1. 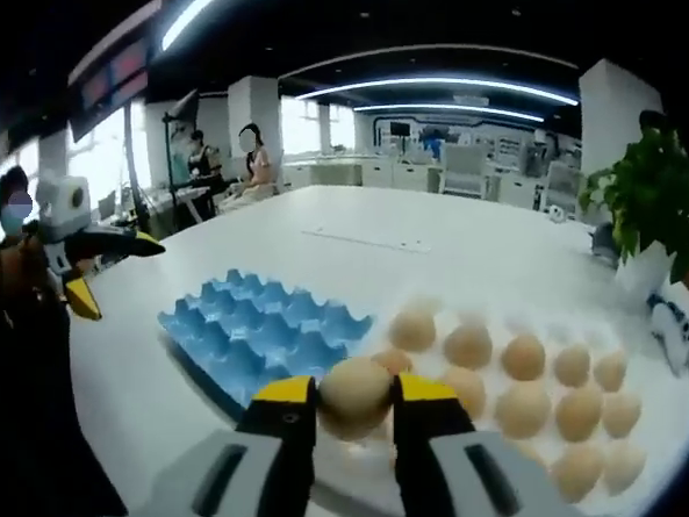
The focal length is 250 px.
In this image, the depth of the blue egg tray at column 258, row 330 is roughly 0.22 meters.
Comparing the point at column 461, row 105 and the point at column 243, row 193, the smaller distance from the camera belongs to the point at column 243, row 193.
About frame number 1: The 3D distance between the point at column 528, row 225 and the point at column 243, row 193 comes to 2.24 meters.
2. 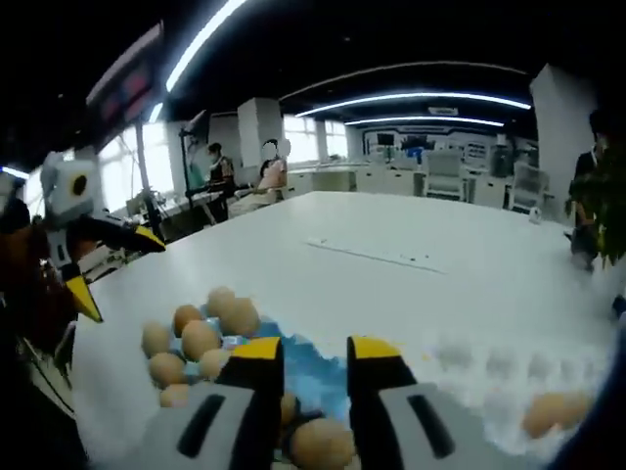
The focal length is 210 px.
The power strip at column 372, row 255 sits 0.38 meters from the camera.
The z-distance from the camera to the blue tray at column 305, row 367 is 0.16 meters.
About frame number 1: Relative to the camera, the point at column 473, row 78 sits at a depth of 3.21 meters.
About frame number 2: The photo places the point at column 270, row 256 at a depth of 0.42 meters.
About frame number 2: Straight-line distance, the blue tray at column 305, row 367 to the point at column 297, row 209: 0.68 meters.
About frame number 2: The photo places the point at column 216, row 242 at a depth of 0.54 meters.
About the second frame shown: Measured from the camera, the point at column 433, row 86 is 2.88 meters away.
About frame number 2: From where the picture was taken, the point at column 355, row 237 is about 0.47 meters away.
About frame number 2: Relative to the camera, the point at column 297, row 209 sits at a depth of 0.79 meters.
